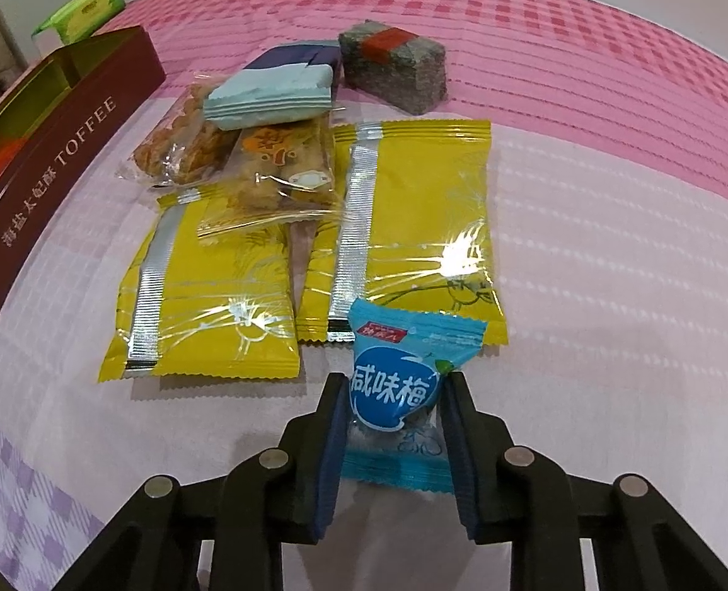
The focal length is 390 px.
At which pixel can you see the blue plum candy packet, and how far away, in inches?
407,393, 4.2 inches
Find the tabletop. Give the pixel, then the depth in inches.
650,298, 5.2 inches
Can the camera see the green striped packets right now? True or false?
false
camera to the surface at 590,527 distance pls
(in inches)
2.4 inches
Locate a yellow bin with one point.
not in frame
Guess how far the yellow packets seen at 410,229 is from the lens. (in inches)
5.4 inches
